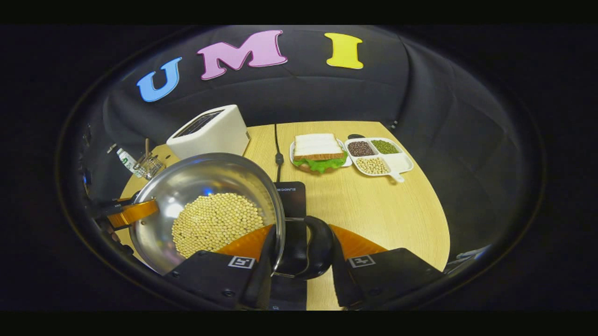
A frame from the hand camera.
Measured from the camera, point (339,180) is 0.264m away.
Point (334,100) has a depth from the camera of 0.499m.
Of point (383,213) and point (374,108), the more distant from the viewpoint is point (374,108).
The distance between the camera and point (303,76) comes out to 0.403m.
